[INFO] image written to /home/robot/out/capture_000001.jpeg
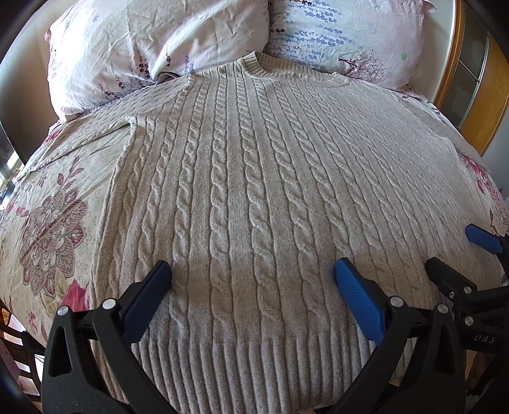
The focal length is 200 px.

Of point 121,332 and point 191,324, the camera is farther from point 191,324.
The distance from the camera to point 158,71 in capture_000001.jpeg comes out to 262 millimeters.
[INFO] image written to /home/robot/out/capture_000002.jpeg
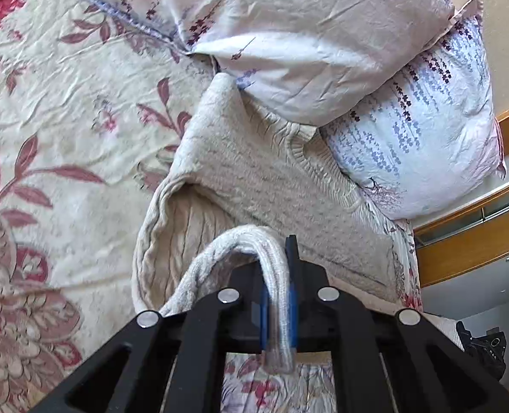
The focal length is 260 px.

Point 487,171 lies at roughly 416 millimeters from the camera.
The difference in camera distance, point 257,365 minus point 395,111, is -148 millimeters.
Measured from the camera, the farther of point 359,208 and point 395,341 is point 359,208.
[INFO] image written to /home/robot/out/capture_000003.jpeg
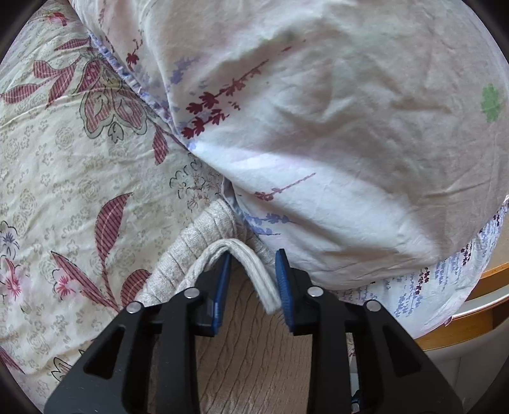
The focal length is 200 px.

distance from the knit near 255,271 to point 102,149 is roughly 116 millimeters
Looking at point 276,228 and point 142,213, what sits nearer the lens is point 142,213.
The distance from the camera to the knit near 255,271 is 110 millimeters.
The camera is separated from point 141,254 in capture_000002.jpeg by 166 millimeters.
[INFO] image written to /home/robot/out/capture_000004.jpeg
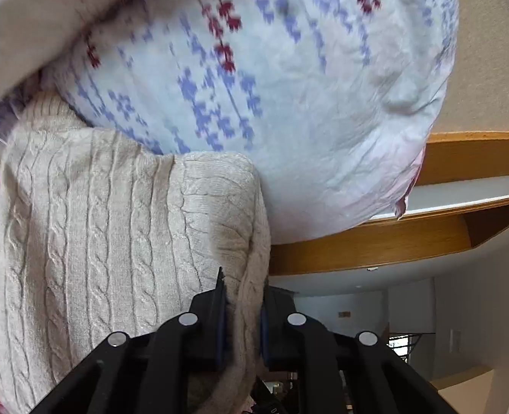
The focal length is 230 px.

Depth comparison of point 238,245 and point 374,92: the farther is point 374,92.
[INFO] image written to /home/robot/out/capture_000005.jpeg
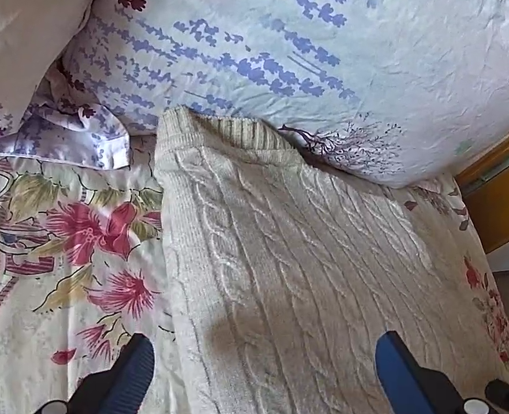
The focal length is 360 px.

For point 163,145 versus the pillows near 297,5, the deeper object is point 163,145.
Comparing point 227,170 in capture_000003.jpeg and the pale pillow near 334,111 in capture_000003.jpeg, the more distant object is point 227,170 in capture_000003.jpeg.
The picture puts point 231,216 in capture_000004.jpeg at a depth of 119 millimeters.
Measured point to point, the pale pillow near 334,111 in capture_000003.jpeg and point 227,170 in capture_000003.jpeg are 62 millimeters apart.
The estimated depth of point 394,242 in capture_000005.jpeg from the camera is 272 millimeters.
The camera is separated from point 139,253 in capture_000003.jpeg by 97 millimeters.
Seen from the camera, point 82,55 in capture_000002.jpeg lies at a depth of 180 millimeters.
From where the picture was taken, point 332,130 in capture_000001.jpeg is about 188 millimeters away.
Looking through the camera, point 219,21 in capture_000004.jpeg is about 97 millimeters away.
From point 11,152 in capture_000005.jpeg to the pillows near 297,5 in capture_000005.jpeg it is 178 millimeters.
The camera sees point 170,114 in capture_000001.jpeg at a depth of 204 millimeters.
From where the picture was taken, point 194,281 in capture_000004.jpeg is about 103 millimeters away.
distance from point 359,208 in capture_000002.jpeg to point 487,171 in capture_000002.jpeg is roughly 341 millimeters
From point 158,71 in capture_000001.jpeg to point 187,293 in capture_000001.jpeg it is 366 millimeters.
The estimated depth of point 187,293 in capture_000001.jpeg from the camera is 98 millimeters.
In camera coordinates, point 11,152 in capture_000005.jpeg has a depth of 171 millimeters.
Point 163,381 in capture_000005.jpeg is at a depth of 154 millimeters.
